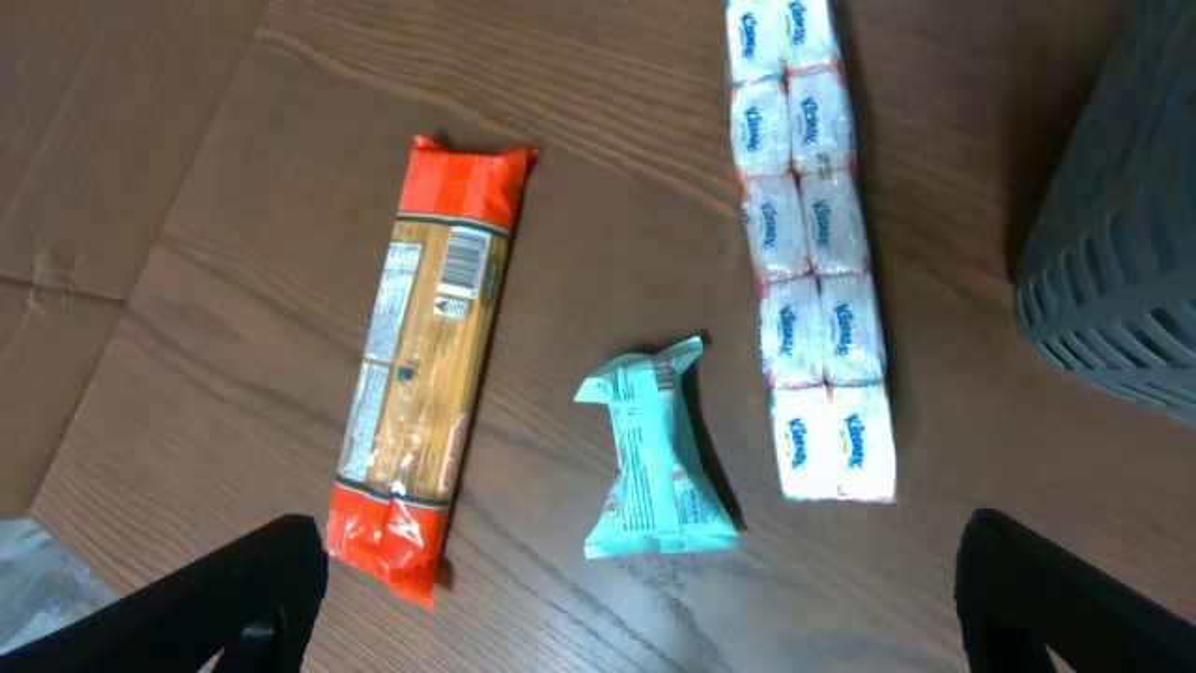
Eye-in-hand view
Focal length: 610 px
> What width must the gripper clear to close on the orange pasta packet at [462, 187]? (in centimetres)
8
> Which of these is closer to the viewer: the orange pasta packet at [462, 187] or the teal packet at [666, 516]?
teal packet
> What is the true length of the orange pasta packet at [462, 187], not its size in pixels? (in centimetres)
28
